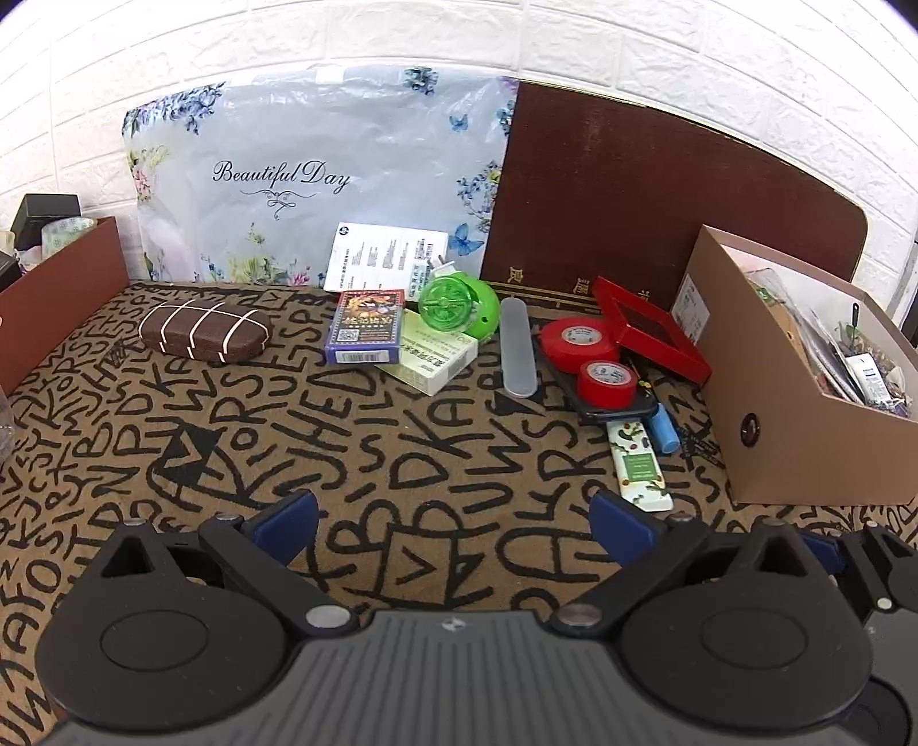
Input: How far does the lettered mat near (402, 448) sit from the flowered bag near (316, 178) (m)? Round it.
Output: 0.30 m.
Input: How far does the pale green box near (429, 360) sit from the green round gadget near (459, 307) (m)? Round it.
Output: 0.05 m.
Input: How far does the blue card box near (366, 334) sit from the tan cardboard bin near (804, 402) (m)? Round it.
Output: 0.32 m.
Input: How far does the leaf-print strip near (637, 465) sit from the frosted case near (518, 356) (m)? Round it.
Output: 0.14 m.
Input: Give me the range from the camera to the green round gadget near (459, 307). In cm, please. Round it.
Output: 34 cm.
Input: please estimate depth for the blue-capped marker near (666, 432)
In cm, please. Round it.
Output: 30 cm.
